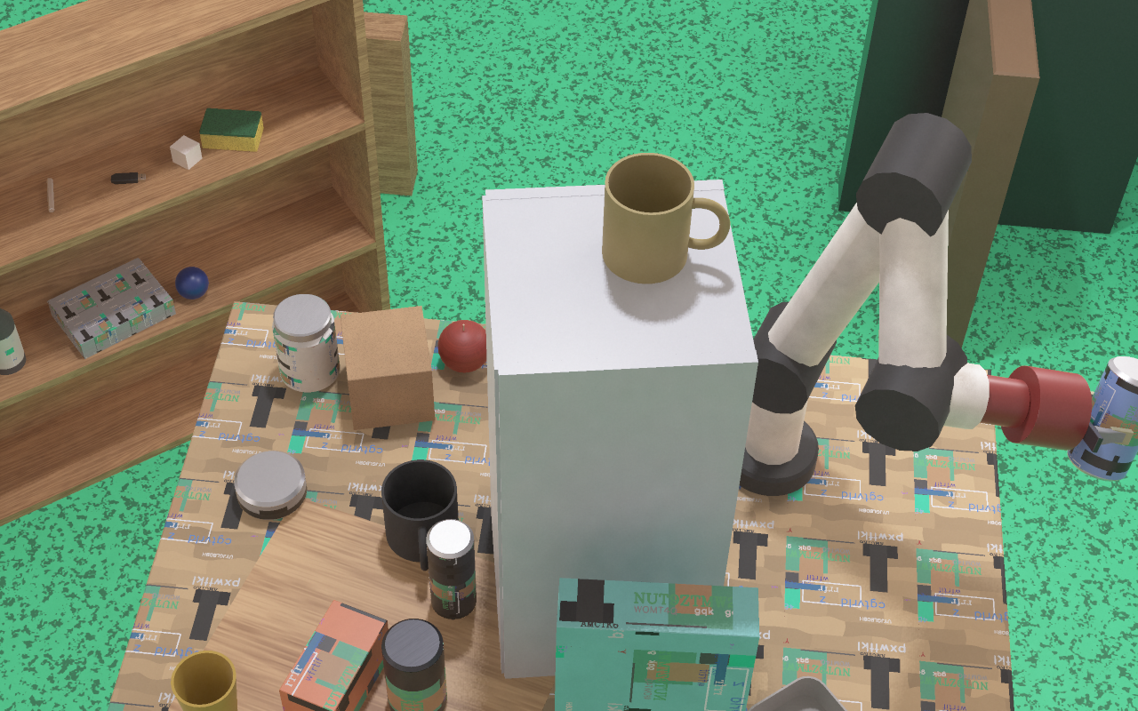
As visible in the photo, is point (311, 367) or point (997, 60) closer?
point (311, 367)

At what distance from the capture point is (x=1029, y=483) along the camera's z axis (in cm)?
317.4

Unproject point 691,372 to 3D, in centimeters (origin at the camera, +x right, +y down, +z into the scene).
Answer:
(11.1, 1.6, 158.8)

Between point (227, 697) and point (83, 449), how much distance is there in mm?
1430

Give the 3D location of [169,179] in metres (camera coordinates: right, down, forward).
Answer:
(-0.642, -0.282, 2.808)

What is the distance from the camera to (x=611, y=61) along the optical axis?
391.5 centimetres

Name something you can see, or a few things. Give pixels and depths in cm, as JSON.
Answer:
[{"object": "jar", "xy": [306, 343], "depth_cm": 216.9}]

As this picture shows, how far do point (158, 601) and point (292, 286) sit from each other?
4.478 ft

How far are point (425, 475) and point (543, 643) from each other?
27.7cm

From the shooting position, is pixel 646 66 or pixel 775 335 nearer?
pixel 775 335

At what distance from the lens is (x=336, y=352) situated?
2.23 m

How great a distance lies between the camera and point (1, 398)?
287.5 centimetres

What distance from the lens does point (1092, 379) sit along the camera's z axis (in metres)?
3.34

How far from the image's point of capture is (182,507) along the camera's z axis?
2.12m

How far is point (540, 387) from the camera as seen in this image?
5.203 feet

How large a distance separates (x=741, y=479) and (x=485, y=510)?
0.32m

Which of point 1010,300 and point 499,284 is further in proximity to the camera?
point 1010,300

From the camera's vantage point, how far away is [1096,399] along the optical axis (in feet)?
6.07
